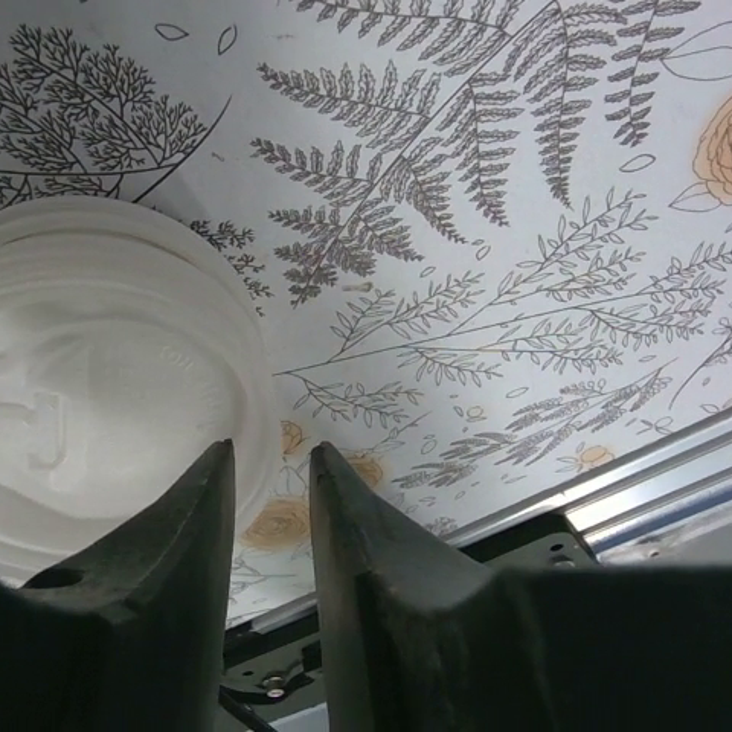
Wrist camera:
**How far left/right must the TCP travel to sit in line with the white plastic lid?**
Roughly 4.6 cm to the left.

